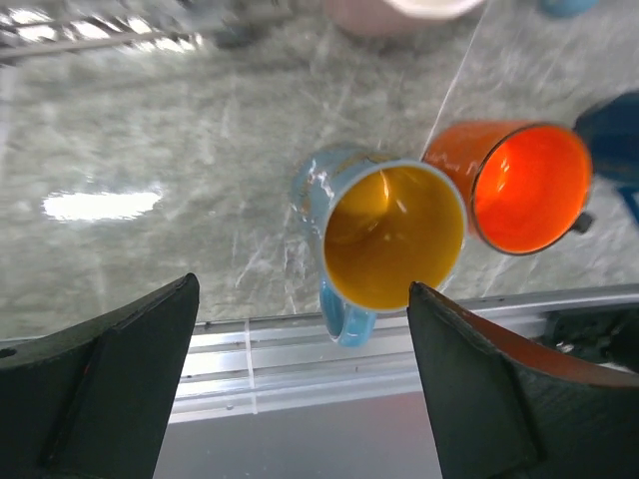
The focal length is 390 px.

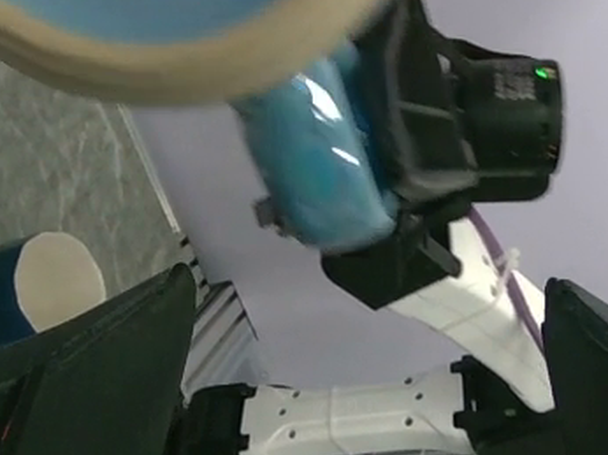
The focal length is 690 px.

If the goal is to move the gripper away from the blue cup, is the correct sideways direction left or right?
Right
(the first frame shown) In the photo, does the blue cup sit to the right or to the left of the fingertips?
Right
